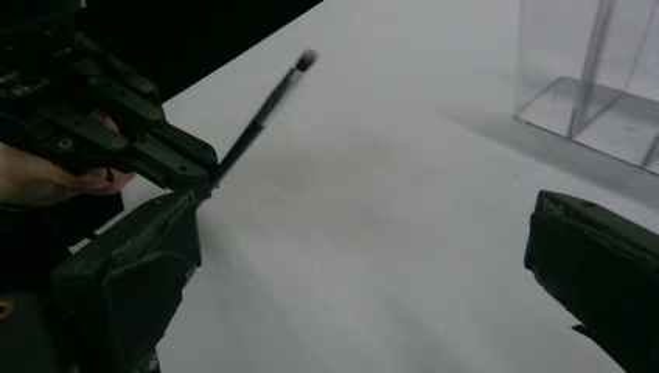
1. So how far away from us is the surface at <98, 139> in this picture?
Roughly 6.5 in
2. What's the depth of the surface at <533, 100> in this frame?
Roughly 8.9 in
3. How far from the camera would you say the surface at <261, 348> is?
Roughly 8.1 in
